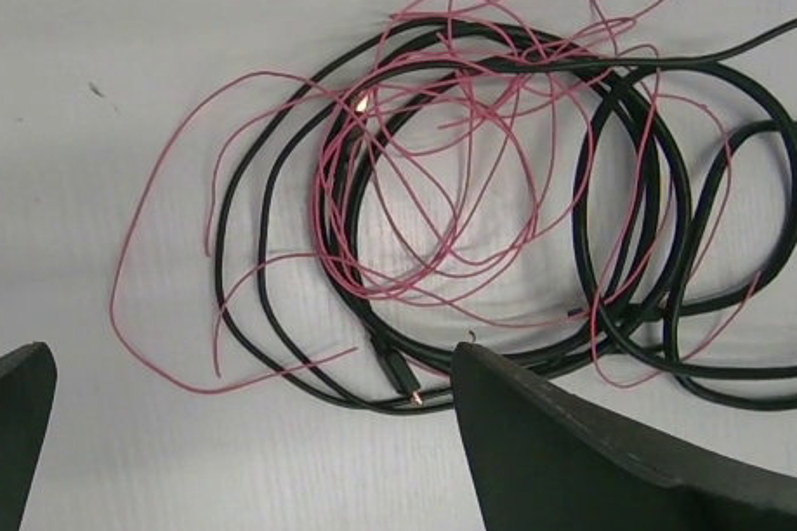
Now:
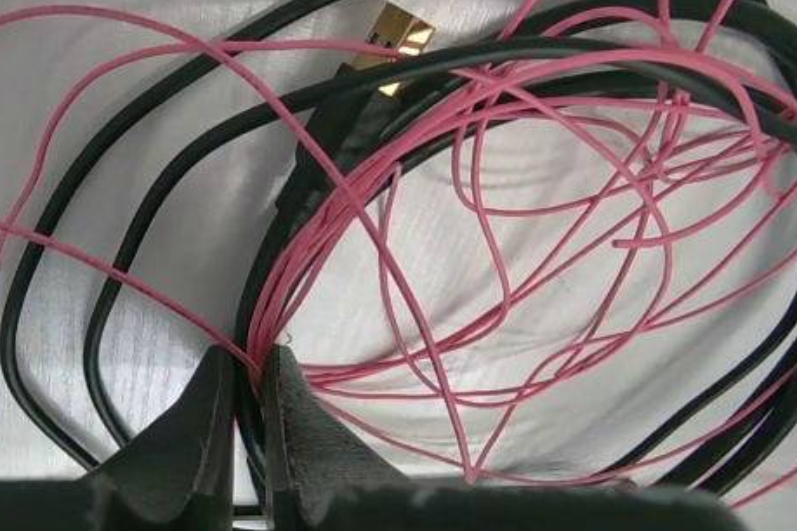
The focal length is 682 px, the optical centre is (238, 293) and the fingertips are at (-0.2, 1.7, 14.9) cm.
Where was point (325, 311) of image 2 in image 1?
[369, 237]
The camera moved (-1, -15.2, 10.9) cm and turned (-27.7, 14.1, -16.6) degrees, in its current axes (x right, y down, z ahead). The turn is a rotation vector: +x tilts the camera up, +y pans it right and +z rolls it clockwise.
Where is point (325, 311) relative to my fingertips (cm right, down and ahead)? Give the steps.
In image 1: (369, 237)
Lens distortion: small
With the camera's turn undone = (369, 237) rotated by (27.7, -14.1, 16.6) degrees = (271, -107)
Parallax in y = -107 - 311 = -418 px
Pixels from centre = -107 - 293 = -400 px
Depth = (focal length * move down - pixels from centre * move ahead) / parallax = (682 * (-15.2) - (-400) * 10.9) / (-418) = (-10366.4 - (-4360)) / (-418) = -6006.4 / (-418) = 14.4 cm
Right of the camera = (x - centre x) * depth / focal length = (325 - 238) * 14.4 / 682 = 1.8 cm
Down from the camera = (y - centre y) * depth / focal length = (311 - 293) * 14.4 / 682 = 0.4 cm
From the fingertips = (right, down, depth) - fingertips = (1.8, 0.4, 14.4) - (-0.2, 1.7, 14.9) = (2.0, -1.3, -0.5) cm
Is that point where the fingertips would close? maybe
